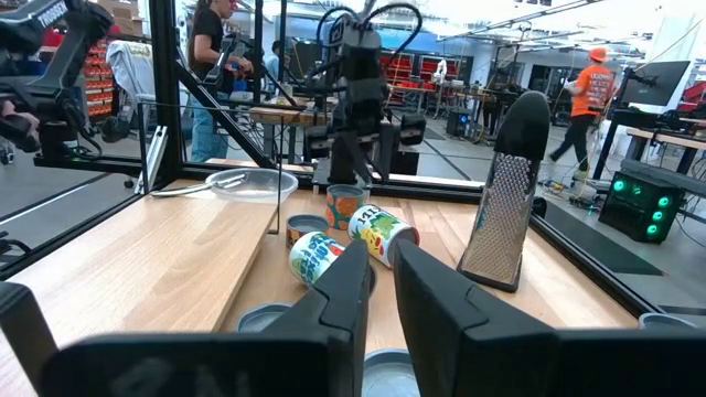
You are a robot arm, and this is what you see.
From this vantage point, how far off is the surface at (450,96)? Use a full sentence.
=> Relative to the camera, the surface at (450,96) sits at a depth of 15.4 feet.
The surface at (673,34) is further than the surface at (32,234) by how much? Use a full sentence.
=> Seen from the camera, the surface at (673,34) lies further off than the surface at (32,234) by about 10.6 feet.
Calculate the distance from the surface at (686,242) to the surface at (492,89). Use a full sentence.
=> The Euclidean distance from the surface at (686,242) to the surface at (492,89) measures 8.7 feet.
